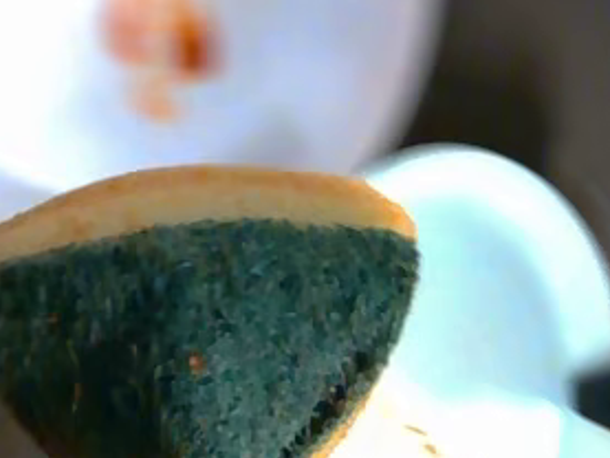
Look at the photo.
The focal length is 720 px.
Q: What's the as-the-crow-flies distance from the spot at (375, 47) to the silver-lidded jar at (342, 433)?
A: I don't see any silver-lidded jar in this image.
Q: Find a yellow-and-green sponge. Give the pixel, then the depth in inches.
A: (190, 342), 2.9 in
